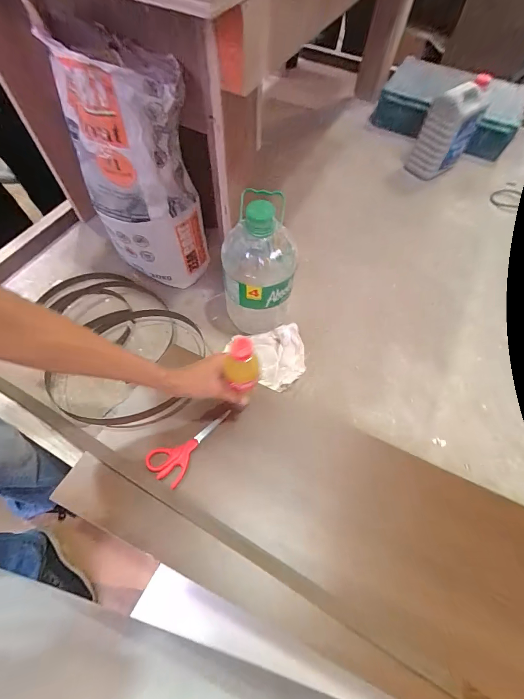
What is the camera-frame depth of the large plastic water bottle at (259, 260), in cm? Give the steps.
Opposite edges: (259, 190), (259, 334)
Actual size across the line of sight: about 29.6 cm
Size in the image = 334 - 190 = 144 px
Focal length: about 310 px
Distance = focal length * actual size / size in the image = 310 * 29.6 / 144 = 63.7 cm
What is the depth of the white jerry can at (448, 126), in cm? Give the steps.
Opposite edges: (480, 73), (425, 180)
Actual size across the line of sight: about 38.4 cm
Size in the image = sqrt((480 - 425)^2 + (180 - 73)^2) = 120 px
Distance = focal length * actual size / size in the image = 310 * 38.4 / 120 = 99.2 cm
